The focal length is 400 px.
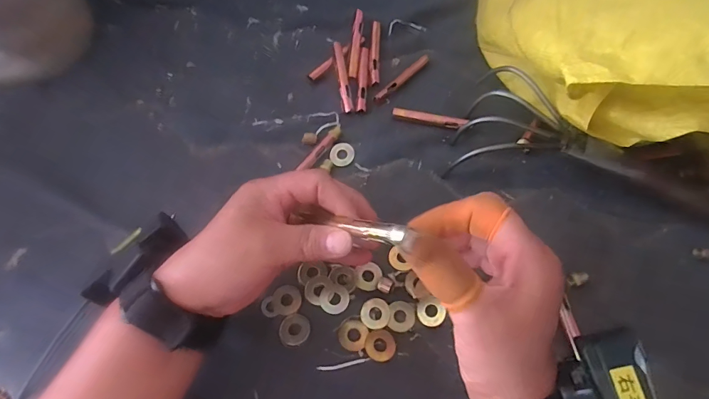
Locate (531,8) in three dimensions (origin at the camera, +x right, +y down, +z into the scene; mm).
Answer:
(154, -165, 351)

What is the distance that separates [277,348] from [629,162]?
0.38m

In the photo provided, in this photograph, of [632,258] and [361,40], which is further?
[361,40]

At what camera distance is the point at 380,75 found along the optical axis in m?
0.44

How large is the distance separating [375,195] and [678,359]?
28.5 centimetres

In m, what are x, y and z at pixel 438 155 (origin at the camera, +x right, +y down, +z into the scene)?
(0.084, -0.044, 0.405)

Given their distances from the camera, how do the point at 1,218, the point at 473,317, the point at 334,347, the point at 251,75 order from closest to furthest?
the point at 473,317 → the point at 334,347 → the point at 1,218 → the point at 251,75

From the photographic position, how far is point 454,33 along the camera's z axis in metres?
0.47

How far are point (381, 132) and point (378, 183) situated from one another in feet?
0.20

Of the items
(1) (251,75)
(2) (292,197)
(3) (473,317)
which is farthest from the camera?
(1) (251,75)

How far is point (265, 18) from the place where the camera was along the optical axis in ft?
1.59

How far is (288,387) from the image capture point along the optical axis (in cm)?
30.4

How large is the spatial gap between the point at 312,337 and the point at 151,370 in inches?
4.74

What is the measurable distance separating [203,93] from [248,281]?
0.872ft

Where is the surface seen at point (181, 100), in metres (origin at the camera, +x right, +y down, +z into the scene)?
(-0.185, -0.106, 0.434)

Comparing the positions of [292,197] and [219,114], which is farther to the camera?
[219,114]

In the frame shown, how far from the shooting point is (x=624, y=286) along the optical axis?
0.35 m

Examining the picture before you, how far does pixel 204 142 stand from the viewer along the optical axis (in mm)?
410

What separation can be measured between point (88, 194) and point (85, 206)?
1.2 centimetres

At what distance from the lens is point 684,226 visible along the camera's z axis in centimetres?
37.8

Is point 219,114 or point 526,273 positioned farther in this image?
point 219,114

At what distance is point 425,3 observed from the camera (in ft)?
1.63

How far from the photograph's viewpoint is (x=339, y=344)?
12.57 inches
